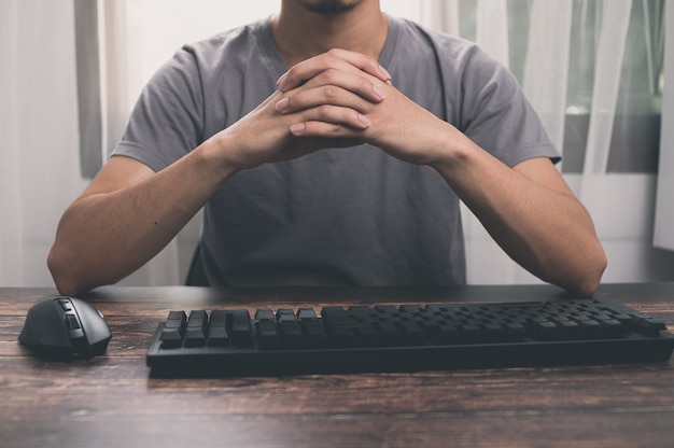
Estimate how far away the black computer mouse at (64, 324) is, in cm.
58.2
